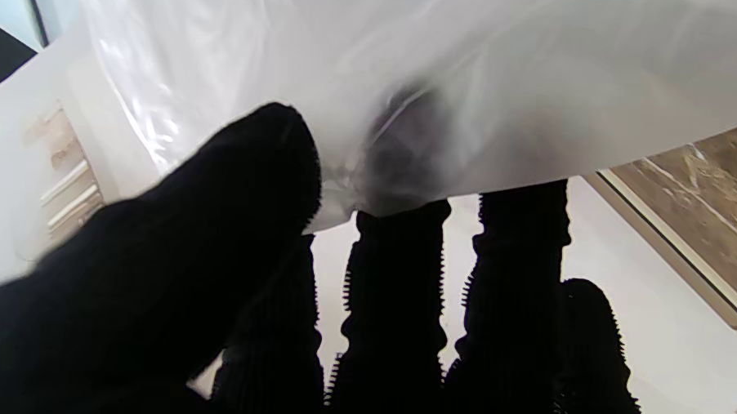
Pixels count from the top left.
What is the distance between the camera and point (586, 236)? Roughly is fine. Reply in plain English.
Looking through the camera, point (586, 236) is about 580mm away.
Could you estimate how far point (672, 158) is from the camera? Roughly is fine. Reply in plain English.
The image puts point (672, 158) at a depth of 387mm.
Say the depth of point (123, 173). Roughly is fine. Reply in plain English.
The estimated depth of point (123, 173) from the camera is 742mm.
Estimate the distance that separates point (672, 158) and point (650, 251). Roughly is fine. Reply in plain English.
Measured point to point, point (672, 158) and point (650, 251) are 209mm apart.
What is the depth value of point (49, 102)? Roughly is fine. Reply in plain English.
The camera sees point (49, 102) at a depth of 868mm.
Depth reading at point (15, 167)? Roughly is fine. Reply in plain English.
The camera is separated from point (15, 167) by 829mm.
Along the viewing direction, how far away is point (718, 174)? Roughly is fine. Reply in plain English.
The camera is separated from point (718, 174) by 348mm.
